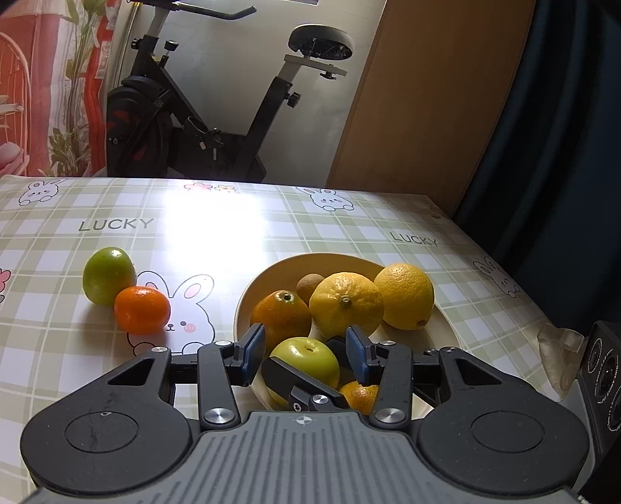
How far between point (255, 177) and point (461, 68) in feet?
2.609

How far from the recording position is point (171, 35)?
0.923 meters

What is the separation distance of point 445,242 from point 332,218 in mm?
204

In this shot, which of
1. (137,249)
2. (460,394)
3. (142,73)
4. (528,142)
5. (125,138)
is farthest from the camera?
(125,138)

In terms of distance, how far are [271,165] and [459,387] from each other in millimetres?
1373

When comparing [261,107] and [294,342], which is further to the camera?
[261,107]

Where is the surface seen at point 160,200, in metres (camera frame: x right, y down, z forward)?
(-0.188, -0.080, 0.340)

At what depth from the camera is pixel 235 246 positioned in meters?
0.305

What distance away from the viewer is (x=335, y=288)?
0.197m

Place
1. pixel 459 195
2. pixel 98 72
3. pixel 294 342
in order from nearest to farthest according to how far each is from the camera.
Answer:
pixel 294 342, pixel 459 195, pixel 98 72

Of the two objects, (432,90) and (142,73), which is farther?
(142,73)

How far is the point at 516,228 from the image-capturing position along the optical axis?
480 mm

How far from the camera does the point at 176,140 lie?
975 millimetres

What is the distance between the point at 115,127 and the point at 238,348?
125.5 cm

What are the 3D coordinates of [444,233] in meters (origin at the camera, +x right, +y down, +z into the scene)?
(0.252, -0.052, 0.482)

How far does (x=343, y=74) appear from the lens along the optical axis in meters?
0.753

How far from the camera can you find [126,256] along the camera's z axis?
0.199 metres

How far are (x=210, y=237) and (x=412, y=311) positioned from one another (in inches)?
8.58

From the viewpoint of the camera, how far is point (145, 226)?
0.290m

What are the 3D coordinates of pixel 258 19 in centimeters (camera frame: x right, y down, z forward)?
(-19.1, -100.0, 88.1)

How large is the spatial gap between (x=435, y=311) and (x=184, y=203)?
31.9 centimetres

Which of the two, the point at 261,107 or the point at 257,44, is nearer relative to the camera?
the point at 261,107

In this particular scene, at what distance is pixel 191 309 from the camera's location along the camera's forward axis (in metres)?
0.227
